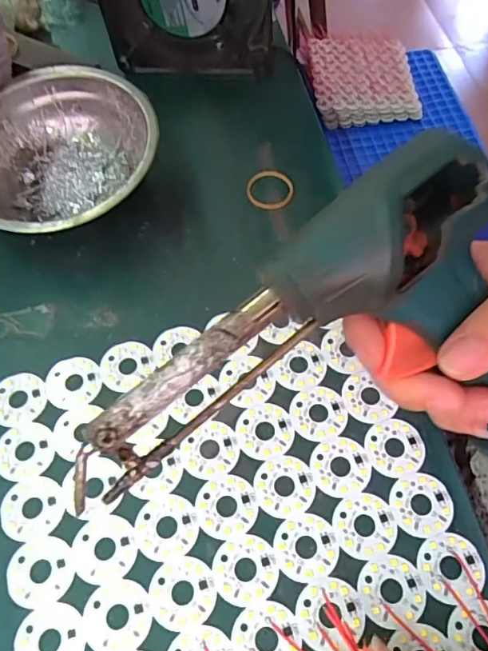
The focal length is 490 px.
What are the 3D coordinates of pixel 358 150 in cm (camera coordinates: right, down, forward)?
(24.3, -36.1, 104.5)

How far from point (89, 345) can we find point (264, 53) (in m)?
0.264

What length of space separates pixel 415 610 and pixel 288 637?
0.060 m

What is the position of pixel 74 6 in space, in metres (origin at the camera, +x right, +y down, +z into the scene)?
(-0.146, -0.274, 0.455)

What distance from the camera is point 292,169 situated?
35.3 centimetres

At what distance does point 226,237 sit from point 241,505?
0.173 meters

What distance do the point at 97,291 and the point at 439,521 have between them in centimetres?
23.3

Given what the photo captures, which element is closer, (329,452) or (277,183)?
(329,452)

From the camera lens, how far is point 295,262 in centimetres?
17.4

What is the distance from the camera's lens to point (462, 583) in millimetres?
215

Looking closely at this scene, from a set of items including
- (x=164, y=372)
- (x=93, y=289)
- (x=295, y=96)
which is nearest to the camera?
(x=164, y=372)

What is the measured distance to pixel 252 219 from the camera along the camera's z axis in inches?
13.21

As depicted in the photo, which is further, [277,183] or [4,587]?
[277,183]

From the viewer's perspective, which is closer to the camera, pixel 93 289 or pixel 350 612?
pixel 350 612

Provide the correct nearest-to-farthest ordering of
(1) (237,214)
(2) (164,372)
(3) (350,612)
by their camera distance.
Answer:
(2) (164,372), (3) (350,612), (1) (237,214)

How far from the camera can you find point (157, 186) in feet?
1.130

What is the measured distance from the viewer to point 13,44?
411 millimetres

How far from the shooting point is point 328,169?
1.136 feet

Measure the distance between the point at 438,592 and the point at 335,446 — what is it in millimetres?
82

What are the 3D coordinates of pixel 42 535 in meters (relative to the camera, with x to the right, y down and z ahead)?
(-0.098, 0.104, 0.236)

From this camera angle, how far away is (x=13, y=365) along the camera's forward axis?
285 millimetres

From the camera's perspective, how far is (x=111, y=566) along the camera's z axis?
22.7cm

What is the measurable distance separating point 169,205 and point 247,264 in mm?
72
